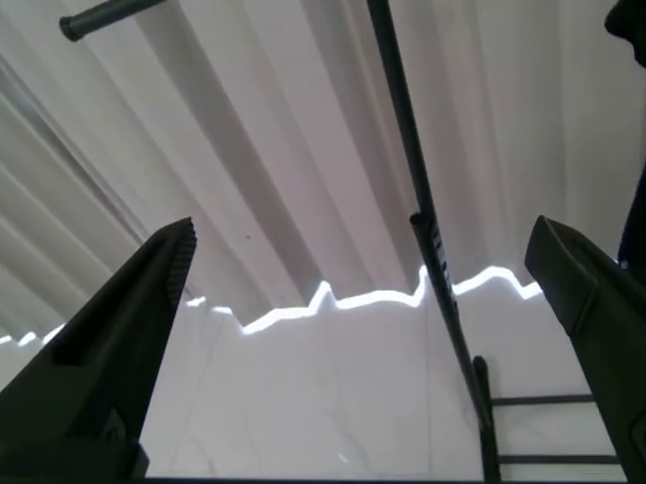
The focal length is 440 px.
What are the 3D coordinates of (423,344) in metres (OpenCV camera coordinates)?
(0.288, 0.298, 1.267)

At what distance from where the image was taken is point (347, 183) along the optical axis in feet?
3.708

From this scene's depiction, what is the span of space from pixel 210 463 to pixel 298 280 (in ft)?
1.928

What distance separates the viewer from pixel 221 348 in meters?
1.504

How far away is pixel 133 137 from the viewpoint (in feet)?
3.570

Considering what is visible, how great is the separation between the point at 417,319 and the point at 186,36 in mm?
971

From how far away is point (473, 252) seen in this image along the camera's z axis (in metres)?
1.268

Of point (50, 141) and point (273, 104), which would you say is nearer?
point (273, 104)

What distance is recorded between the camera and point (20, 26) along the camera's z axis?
0.918 meters

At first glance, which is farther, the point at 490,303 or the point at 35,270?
the point at 35,270

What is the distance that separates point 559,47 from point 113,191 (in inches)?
46.25

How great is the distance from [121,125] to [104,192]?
331 mm

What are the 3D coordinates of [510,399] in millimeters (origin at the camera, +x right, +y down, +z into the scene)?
(470, 397, 1090)

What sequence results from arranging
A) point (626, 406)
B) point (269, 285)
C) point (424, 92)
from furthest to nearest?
point (269, 285)
point (424, 92)
point (626, 406)

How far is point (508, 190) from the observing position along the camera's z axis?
3.521ft

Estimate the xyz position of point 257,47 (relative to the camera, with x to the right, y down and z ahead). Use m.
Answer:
(-0.135, -0.399, 0.897)

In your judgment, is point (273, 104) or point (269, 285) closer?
point (273, 104)

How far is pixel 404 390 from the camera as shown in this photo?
1.198 metres

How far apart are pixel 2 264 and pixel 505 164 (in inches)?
67.96

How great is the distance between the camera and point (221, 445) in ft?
4.138

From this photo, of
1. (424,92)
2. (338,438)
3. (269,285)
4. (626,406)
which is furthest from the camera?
(269,285)

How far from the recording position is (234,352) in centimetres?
147.3

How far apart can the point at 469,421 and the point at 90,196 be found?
126.1 centimetres
